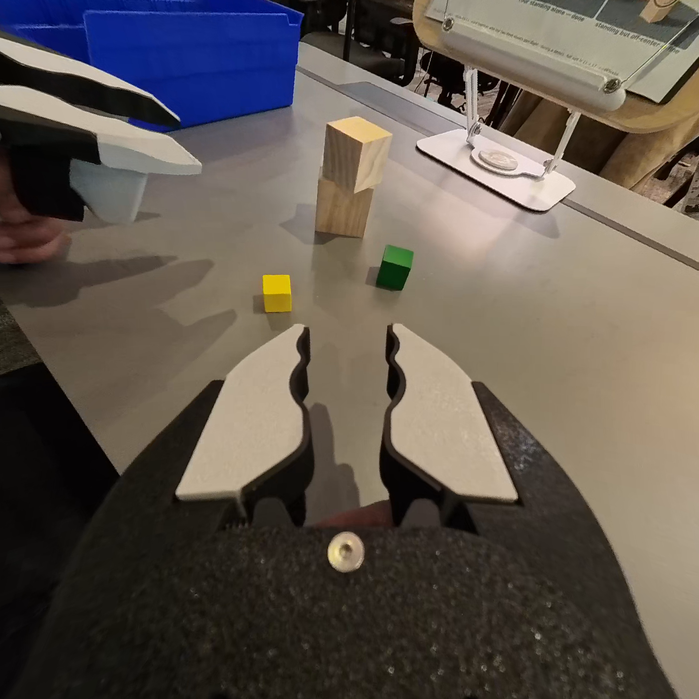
(1) what is the distance from camera to the green cube seen at 395,267 minus the distance to the point at 59,154
Round it. Don't use digits.
Solution: ten centimetres
(2) Camera-to-smaller yellow cube seen at 277,293 range? Round it. Don't use digits.
Solution: twenty-one centimetres
(3) Camera distance of the blue bin seen at 189,64? Round it. Don't use digits.
Solution: thirty-three centimetres
(4) is the point at 420,309 more distant from the lens than the point at 517,8
(Y/N)
Solution: N
(5) What's the distance to the point at 35,244 from the camera position? Round it. Don't use digits.
Solution: twenty centimetres
